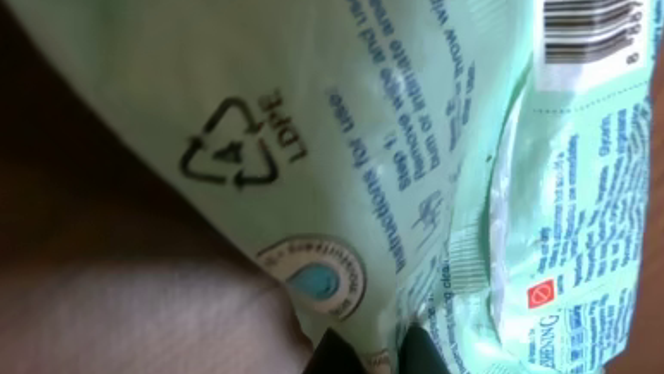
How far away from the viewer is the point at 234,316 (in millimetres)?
106

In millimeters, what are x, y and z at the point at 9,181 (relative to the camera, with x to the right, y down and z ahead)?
(-43, -1, 78)

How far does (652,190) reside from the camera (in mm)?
145

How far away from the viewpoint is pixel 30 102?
0.244ft

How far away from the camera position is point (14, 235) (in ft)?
0.269

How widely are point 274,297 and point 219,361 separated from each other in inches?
0.64

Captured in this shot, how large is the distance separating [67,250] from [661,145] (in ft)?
0.442

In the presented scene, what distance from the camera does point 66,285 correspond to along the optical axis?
0.089 m

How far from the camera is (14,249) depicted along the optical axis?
83 millimetres

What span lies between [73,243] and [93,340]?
0.019 m

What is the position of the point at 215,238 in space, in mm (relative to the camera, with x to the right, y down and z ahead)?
(-19, 9, 96)

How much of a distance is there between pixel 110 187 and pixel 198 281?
24 mm

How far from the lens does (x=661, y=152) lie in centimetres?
13.8

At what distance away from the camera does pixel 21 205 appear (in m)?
0.080

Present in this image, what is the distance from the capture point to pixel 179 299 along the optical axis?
9.9cm

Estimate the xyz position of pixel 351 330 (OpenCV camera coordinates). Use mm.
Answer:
(3, 20, 79)
